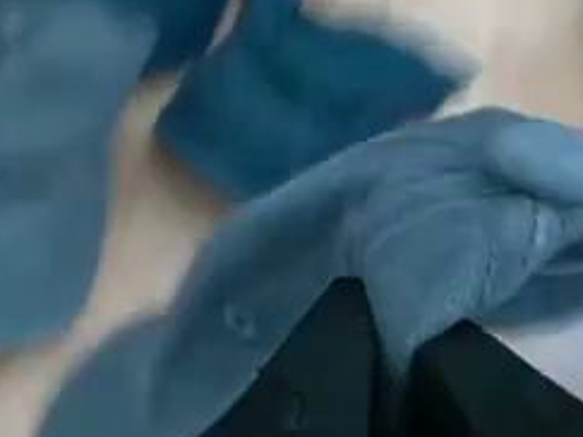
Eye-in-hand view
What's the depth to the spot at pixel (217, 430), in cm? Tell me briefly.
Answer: The spot at pixel (217, 430) is at a depth of 6.6 cm.
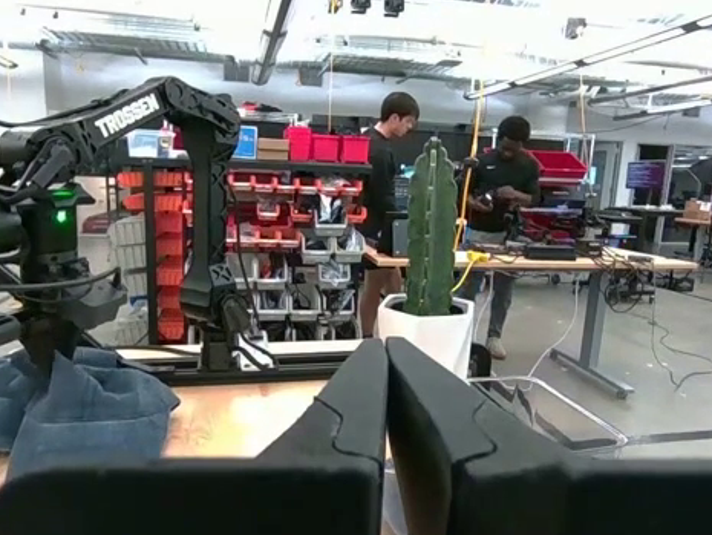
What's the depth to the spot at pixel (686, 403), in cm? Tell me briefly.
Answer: The spot at pixel (686, 403) is at a depth of 284.9 cm.
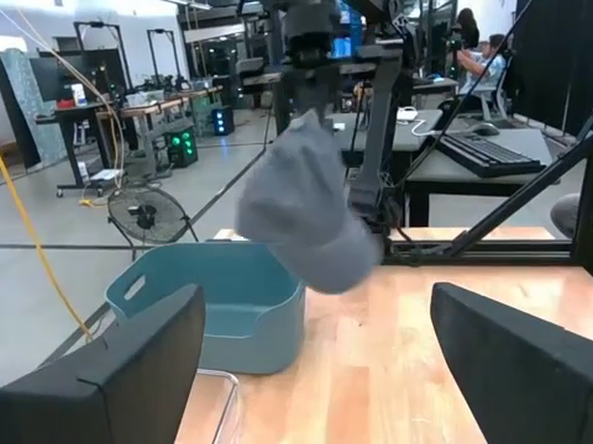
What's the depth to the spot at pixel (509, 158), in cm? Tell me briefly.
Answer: The spot at pixel (509, 158) is at a depth of 105.0 cm.
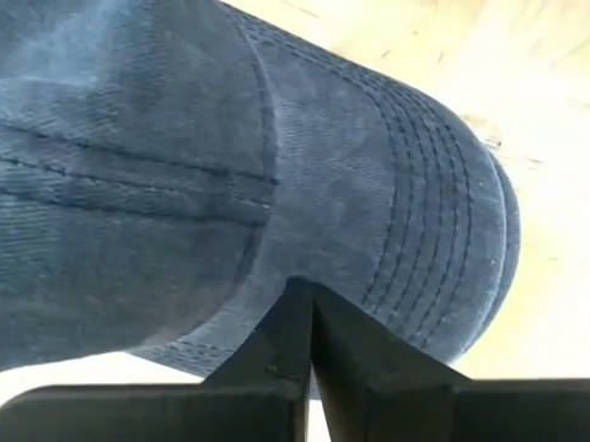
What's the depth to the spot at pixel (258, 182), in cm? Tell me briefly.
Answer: The spot at pixel (258, 182) is at a depth of 9.4 cm.
